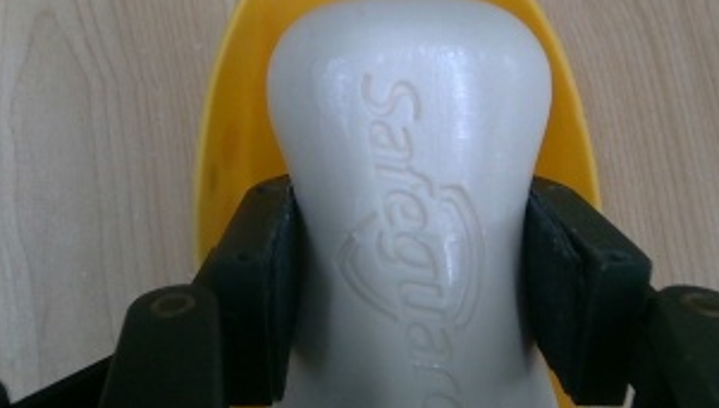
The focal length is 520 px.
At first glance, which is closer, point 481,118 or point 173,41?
point 481,118

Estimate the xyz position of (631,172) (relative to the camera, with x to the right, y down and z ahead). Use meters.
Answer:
(0.083, -0.009, 0.156)

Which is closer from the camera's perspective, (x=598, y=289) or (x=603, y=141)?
(x=598, y=289)

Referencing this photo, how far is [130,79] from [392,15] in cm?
10.2

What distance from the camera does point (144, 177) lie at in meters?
0.14

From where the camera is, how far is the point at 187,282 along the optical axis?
14.2 centimetres

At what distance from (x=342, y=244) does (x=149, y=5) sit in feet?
0.38

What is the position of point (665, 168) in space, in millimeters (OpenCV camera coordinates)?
(94, -11, 157)

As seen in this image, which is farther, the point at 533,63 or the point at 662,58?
the point at 662,58

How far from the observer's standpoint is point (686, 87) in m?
0.16

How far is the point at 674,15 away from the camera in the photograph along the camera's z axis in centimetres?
16.0

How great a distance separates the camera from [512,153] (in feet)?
0.25

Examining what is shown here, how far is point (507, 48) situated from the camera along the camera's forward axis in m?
0.07

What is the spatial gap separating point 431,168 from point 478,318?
2.1 cm

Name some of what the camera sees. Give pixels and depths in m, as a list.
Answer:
- white soap bar (409, 227): 0.069 m

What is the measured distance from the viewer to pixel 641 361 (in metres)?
0.07

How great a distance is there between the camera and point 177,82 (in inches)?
5.79
